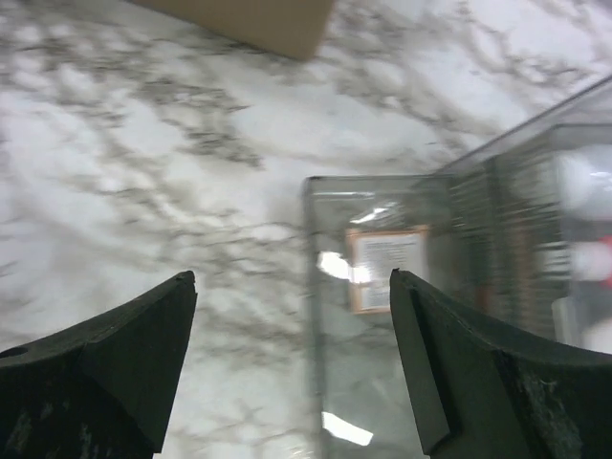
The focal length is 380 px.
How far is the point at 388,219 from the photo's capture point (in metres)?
0.33

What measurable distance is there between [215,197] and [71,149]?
0.12 meters

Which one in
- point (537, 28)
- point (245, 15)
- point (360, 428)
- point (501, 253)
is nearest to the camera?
point (501, 253)

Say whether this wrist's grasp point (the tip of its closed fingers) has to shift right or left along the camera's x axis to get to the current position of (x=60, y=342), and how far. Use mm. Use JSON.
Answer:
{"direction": "left", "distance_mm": 48}

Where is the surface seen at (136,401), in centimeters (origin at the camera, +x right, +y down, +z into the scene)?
(-4.5, 4.4, 9.7)

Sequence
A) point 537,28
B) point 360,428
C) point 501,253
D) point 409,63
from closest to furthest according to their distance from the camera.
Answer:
point 501,253, point 360,428, point 409,63, point 537,28

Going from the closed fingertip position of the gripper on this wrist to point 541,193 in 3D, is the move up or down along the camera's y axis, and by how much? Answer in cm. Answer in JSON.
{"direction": "up", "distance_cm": 4.0}

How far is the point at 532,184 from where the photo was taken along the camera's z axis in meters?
0.20

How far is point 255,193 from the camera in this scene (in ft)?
1.05

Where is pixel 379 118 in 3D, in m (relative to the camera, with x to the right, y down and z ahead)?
(0.064, -0.104, 0.343)

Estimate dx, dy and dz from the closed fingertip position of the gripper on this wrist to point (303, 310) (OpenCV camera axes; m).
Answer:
(0.001, 0.046, 0.166)

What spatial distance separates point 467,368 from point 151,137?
12.01 inches

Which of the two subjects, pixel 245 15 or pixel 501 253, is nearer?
pixel 501 253

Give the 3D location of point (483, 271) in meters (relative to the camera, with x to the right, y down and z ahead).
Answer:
(0.118, 0.026, 0.253)

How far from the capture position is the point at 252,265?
0.31m

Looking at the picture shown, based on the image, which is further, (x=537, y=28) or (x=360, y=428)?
(x=537, y=28)

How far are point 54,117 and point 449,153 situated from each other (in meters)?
0.34

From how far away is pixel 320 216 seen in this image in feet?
1.07

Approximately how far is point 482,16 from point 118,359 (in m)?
0.43

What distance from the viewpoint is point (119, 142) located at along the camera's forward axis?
0.31 meters

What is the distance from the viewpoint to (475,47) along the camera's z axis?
365mm

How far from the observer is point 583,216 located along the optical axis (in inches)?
7.59

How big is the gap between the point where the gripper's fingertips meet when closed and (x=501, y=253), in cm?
14.8

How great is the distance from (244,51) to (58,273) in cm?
24.2

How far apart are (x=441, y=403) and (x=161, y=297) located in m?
0.09

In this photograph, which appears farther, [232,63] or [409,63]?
[409,63]

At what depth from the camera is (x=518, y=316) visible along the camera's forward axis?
21.5 cm
